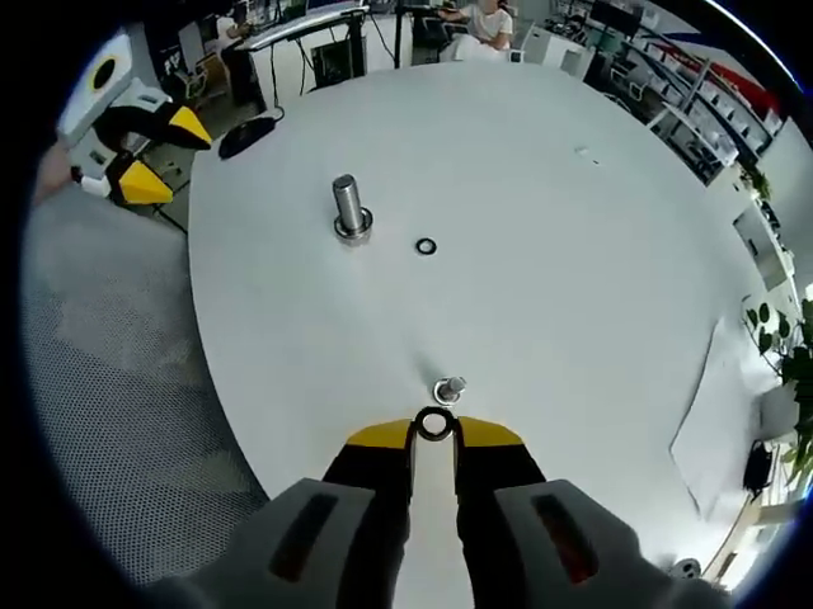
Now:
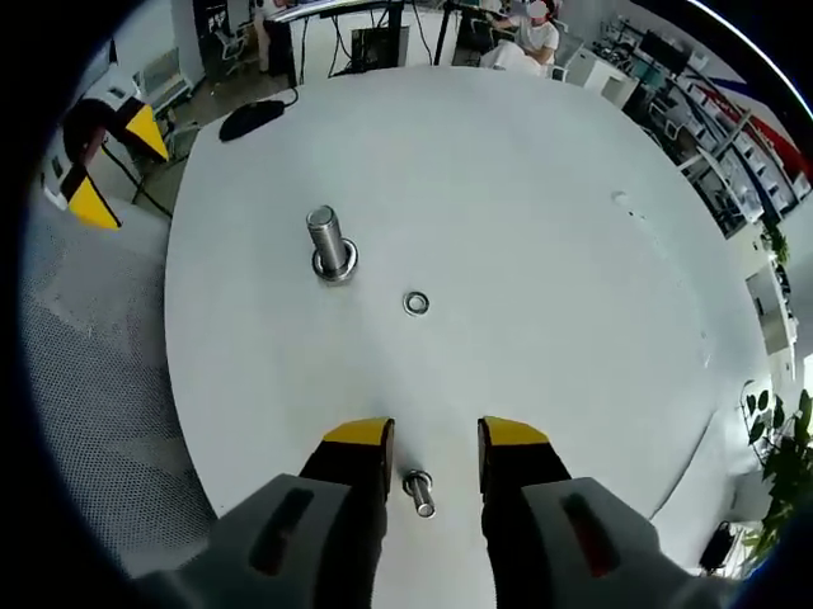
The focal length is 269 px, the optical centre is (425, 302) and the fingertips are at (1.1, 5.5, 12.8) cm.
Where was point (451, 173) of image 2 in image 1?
[435, 150]
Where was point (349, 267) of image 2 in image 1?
[367, 226]
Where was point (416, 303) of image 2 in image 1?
[425, 247]
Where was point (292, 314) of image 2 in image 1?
[321, 272]
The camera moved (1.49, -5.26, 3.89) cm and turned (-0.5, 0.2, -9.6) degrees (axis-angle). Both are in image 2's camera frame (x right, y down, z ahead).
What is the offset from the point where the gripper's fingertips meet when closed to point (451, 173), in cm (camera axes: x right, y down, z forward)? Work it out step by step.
Match in image 1: (435, 150)
Lens distortion: too large to triangulate
Estimated depth: about 26.7 cm
Right of the camera: about 2.9 cm
Down from the camera: about -14.1 cm
From the fingertips = (right, down, depth) - fingertips = (2.9, -14.1, 26.7) - (1.1, 5.5, 12.8) = (1.8, -19.6, 13.9) cm
Is that point where the fingertips would close? no
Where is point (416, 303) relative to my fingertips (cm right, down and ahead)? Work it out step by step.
Match in image 1: (425, 247)
Lens distortion: small
Without the rotation = (425, 247) rotated by (0.5, -0.2, 9.6) degrees = (433, 245)
Disparity in y = 245 - 303 = -58 px
Pixels from centre = 245 - 302 = -57 px
Depth = (focal length * move down - pixels from centre * move ahead) / disparity = (269 * (-5.26) - (-57) * 3.89) / (-58) = (-1414.94 - (-221.73)) / (-58) = -1193.21 / (-58) = 20.6 cm
Right of the camera = (x - centre x) * depth / focal length = (416 - 425) * 20.6 / 269 = -0.7 cm
Down from the camera = (y - centre y) * depth / focal length = (303 - 302) * 20.6 / 269 = 0.1 cm
From the fingertips = (right, down, depth) - fingertips = (-0.7, 0.1, 20.6) - (1.1, 5.5, 12.8) = (-1.8, -5.4, 7.8) cm
Is that point where the fingertips would close? no
